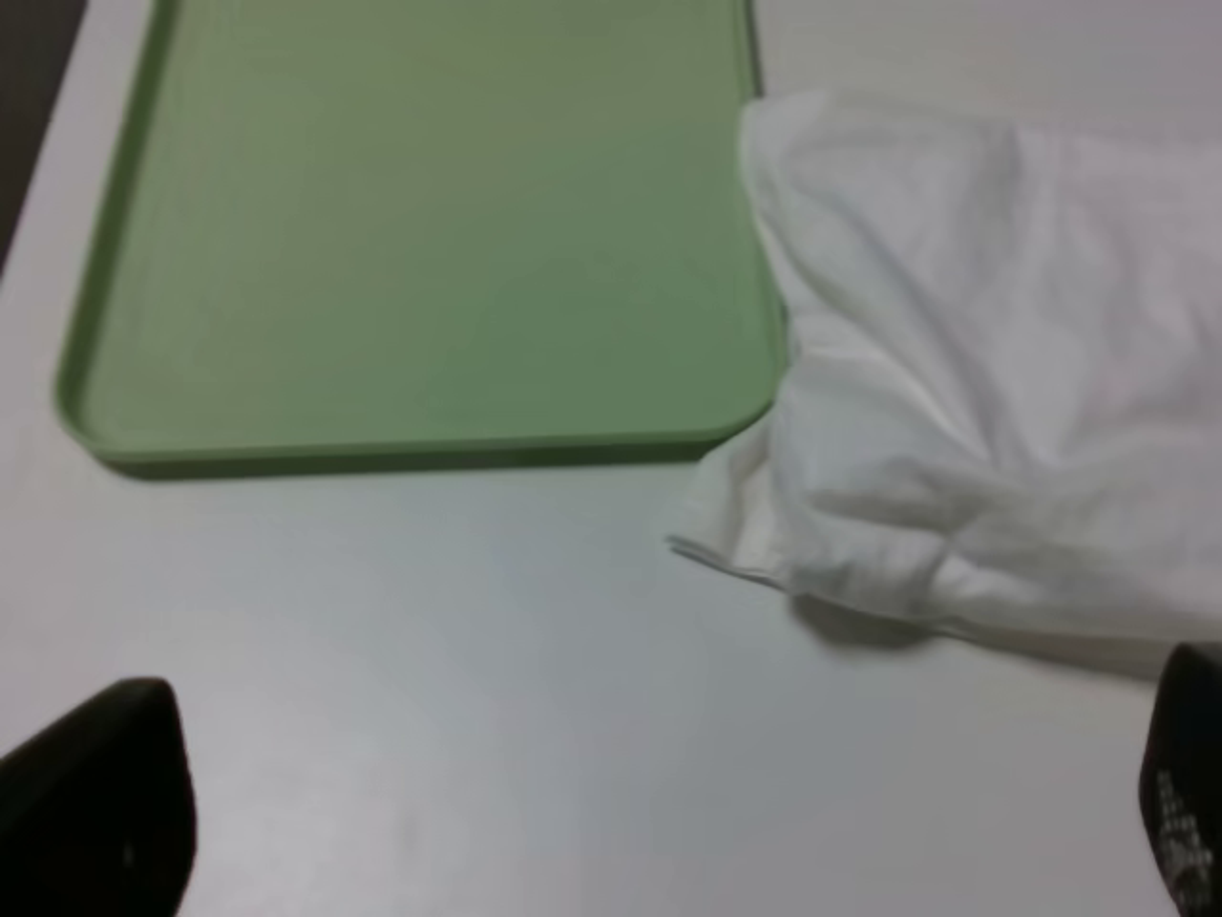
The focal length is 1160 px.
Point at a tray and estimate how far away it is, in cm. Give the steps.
Pixel: (409, 230)
Edges: (96, 237), (753, 237)
Size in pixels = 753 - 96 = 657 px
Actual size ≈ 25.2 cm
Distance = focal length × actual size / size in pixels = 1160 × 25.2 / 657 = 44.5 cm
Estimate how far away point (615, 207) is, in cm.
45.2
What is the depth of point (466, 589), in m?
0.372
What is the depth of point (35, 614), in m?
0.374
